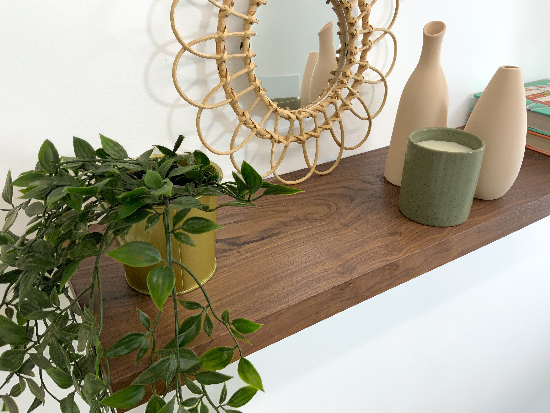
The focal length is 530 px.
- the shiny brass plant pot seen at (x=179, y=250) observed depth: 0.482m
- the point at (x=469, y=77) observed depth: 0.838m
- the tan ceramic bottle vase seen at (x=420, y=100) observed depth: 0.652m
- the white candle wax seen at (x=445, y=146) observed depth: 0.616m
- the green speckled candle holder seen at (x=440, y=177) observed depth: 0.587m
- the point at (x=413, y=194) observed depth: 0.616m
